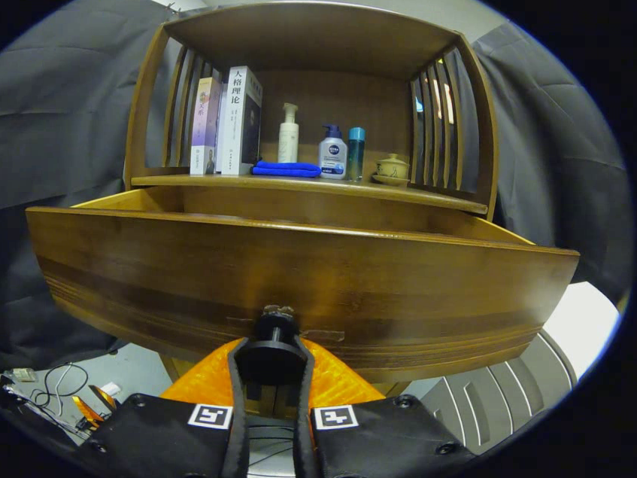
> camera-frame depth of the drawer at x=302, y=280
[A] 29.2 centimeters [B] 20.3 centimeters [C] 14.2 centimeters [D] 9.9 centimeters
C
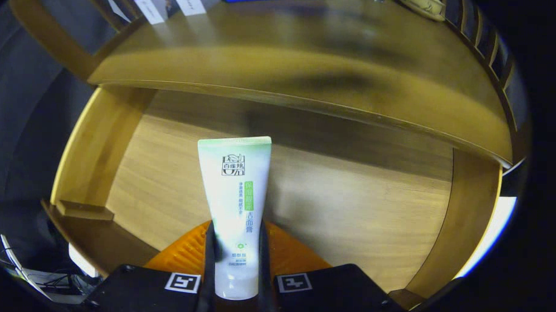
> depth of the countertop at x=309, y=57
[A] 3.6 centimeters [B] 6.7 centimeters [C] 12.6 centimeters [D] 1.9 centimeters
C
